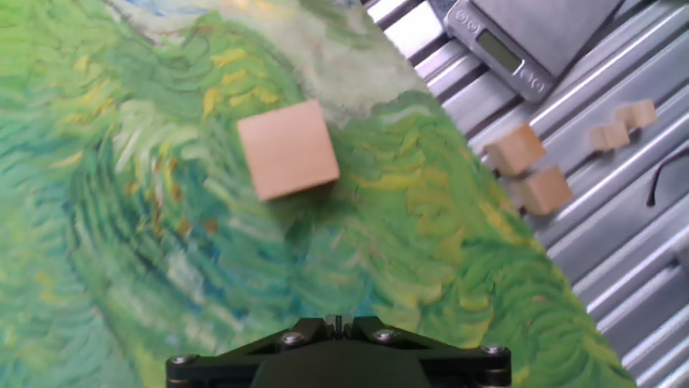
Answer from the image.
Along the camera's viewing axis, the silver digital scale is 0.398 m out.
Measured across, the wooden block at pixel (515, 152) comes to 0.042 m.
